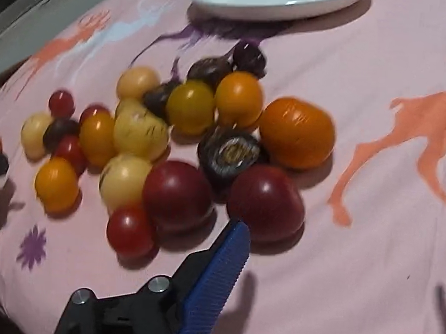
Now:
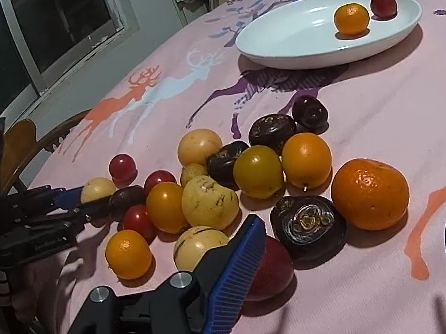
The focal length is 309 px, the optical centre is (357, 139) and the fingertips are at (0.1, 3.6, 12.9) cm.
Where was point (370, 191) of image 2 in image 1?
[296, 124]
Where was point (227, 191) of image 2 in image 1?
[158, 122]
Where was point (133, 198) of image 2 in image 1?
[67, 130]
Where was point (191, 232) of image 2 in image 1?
[118, 158]
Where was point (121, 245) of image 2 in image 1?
[50, 174]
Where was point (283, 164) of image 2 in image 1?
[216, 101]
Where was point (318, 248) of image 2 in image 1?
[240, 182]
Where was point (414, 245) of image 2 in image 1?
[338, 192]
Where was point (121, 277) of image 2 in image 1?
[47, 209]
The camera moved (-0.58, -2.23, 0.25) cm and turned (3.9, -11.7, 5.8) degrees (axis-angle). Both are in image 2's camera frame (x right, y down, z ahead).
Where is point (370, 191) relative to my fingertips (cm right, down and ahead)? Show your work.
In image 1: (296, 124)
Lens distortion: small
Without the rotation = (296, 124) rotated by (-3.9, 11.7, -5.8) degrees = (360, 148)
Disparity in y = 148 − 191 = -43 px
Pixels from centre = 148 − 139 = 9 px
Depth = (focal length × move down − pixels from centre × move ahead) / disparity = (309 × (-2.23) − 9 × 0.25) / (-43) = (-689.07 − 2.25) / (-43) = -691.32 / (-43) = 16.1 cm
Right of the camera = (x − centre x) × depth / focal length = (370 − 357) × 16.1 / 309 = 0.7 cm
Down from the camera = (y − centre y) × depth / focal length = (191 − 139) × 16.1 / 309 = 2.7 cm
Offset = (right, down, depth) − fingertips = (0.7, 2.7, 16.1) − (0.1, 3.6, 12.9) = (0.6, -0.9, 3.2) cm
If I closed now, would that point be between the fingertips? no
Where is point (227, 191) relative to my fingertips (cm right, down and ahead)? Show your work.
In image 1: (158, 122)
Lens distortion: too large to triangulate
Estimated depth ≈ 19.3 cm
Right of the camera ≈ -8.8 cm
Down from the camera ≈ 3.5 cm
Offset = (right, down, depth) − fingertips = (-8.8, 3.5, 19.3) − (0.1, 3.6, 12.9) = (-8.9, -0.1, 6.4) cm
If I closed now, would that point be between the fingertips? no
